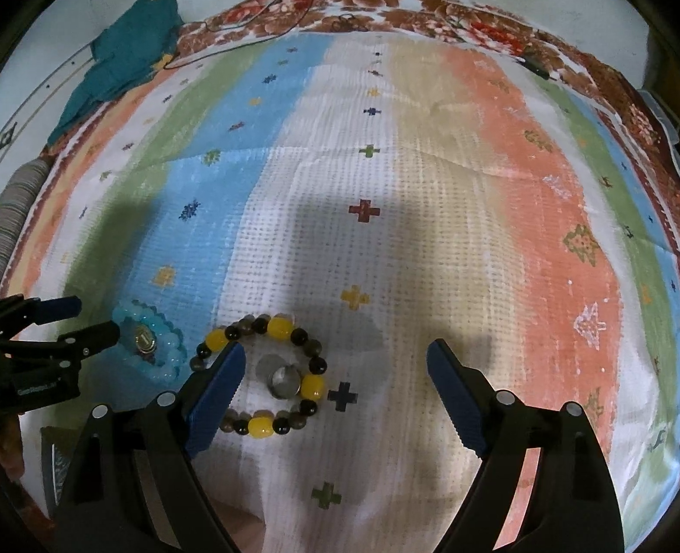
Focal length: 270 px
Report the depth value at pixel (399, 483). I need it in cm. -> 10.5 centimeters
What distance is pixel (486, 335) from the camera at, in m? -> 0.136 meters
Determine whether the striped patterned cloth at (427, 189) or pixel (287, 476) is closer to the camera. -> Pixel (287, 476)
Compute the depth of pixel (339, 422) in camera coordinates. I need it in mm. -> 123 millimeters
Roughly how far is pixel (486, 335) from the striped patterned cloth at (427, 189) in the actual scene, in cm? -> 10.7 centimeters
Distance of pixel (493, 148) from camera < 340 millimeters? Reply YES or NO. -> YES
